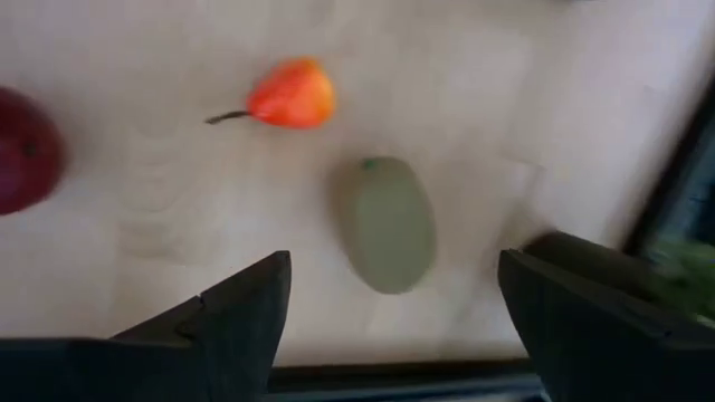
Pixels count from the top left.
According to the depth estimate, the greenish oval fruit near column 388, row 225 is 16.8 centimeters from the camera.
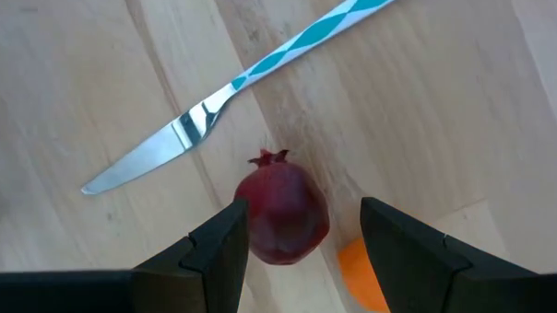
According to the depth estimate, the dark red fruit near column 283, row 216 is 12.6 centimeters from the camera.
